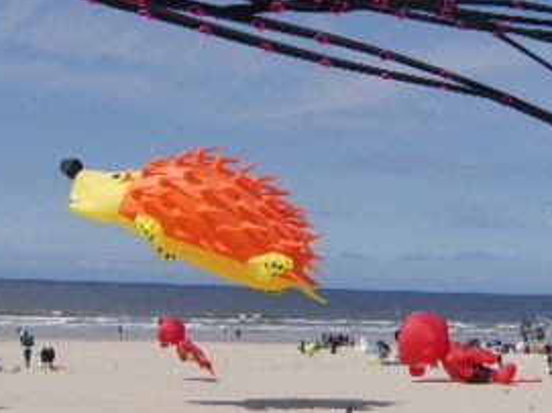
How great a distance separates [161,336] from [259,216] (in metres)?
14.0

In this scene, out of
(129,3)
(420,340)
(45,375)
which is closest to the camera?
(129,3)

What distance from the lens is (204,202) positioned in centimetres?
1893

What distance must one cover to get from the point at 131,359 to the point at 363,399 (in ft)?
58.9

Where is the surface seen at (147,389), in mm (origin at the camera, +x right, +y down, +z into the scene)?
(-3811, 5471, 34386)

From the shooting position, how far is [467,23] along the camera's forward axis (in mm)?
9122

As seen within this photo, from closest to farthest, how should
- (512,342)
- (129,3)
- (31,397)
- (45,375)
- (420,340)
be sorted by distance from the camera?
(129,3)
(420,340)
(31,397)
(45,375)
(512,342)

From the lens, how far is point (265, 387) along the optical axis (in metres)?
36.1

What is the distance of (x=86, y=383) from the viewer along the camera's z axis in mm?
36675

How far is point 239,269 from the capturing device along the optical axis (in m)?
19.0

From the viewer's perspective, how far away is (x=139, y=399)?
3128cm

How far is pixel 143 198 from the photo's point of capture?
19.0 metres

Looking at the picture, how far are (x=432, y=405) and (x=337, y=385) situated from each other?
665cm

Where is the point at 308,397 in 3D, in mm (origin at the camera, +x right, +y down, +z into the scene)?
(964, 5562, 33116)

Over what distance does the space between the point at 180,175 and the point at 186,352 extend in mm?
15159

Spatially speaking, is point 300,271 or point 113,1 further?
point 300,271

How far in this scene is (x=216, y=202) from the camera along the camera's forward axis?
19015 mm

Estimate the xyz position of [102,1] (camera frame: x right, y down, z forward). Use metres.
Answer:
(-1.49, -1.78, 9.83)

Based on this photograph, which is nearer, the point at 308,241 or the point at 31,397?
the point at 308,241

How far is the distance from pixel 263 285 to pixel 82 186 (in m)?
3.71

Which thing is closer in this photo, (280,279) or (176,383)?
(280,279)

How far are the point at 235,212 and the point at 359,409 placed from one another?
40.9 feet

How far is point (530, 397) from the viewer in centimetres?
3397
